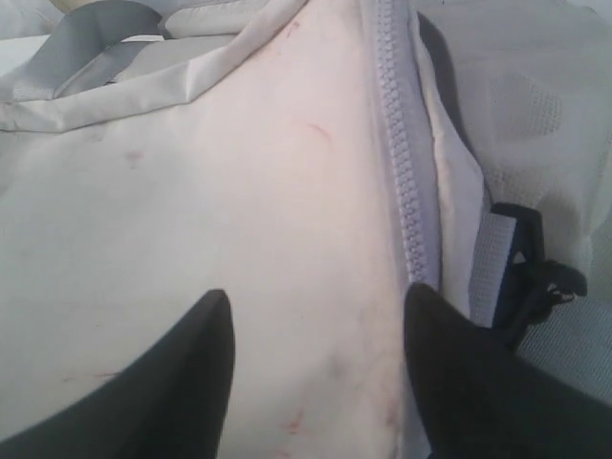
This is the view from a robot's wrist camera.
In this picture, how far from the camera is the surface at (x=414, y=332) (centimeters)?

10.8 centimeters.

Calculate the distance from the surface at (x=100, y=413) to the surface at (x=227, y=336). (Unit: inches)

1.8 inches.

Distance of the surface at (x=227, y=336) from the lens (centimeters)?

11.4 centimeters.

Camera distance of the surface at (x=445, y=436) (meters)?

0.091 meters.

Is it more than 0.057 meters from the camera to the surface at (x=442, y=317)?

Yes.

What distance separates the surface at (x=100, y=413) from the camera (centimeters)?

6.9 centimeters.

